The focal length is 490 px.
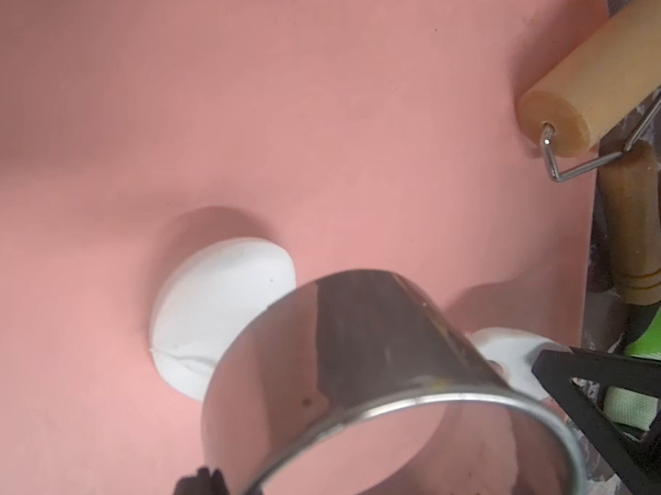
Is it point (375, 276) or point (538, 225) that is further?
point (538, 225)

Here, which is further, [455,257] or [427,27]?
[455,257]

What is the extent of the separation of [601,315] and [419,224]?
207 millimetres

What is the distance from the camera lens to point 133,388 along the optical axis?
7.12 inches

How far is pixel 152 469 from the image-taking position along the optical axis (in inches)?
7.60

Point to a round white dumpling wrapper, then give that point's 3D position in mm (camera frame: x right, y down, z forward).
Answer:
(221, 307), at (-45, 23, 193)

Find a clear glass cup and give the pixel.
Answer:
(392, 397)

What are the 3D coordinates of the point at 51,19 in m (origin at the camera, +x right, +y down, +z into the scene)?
(-0.090, -0.069, 0.140)

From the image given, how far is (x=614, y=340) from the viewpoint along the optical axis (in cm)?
42.2

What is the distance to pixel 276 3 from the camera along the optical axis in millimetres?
191

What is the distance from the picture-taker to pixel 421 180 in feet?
0.851

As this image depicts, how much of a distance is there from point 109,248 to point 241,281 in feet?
0.178

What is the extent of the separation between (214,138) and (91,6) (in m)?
0.062

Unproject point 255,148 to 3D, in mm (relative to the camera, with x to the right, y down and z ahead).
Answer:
(-32, -38, 196)

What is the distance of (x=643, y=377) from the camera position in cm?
27.2

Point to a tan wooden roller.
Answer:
(622, 67)

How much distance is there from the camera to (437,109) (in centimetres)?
25.7

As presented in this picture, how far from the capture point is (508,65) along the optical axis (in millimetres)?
286

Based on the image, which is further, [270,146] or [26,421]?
[270,146]

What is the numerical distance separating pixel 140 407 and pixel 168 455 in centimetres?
2.6
